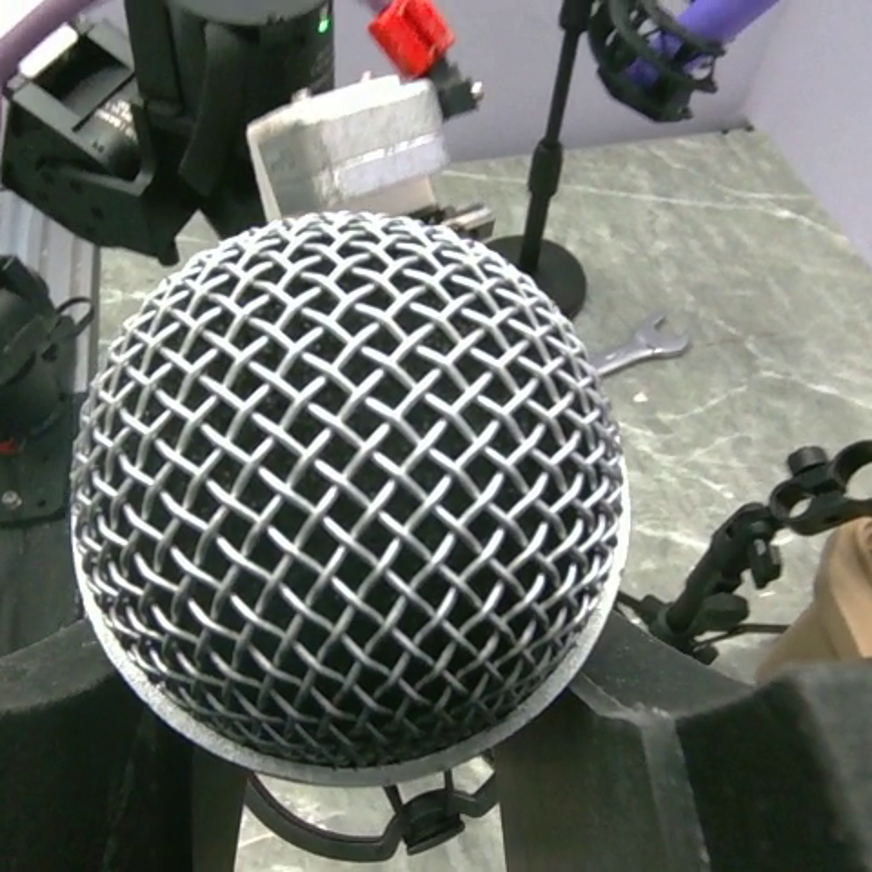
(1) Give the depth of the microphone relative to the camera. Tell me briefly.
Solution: Looks like 6.3 cm.
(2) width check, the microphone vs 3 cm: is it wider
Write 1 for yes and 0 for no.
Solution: 1
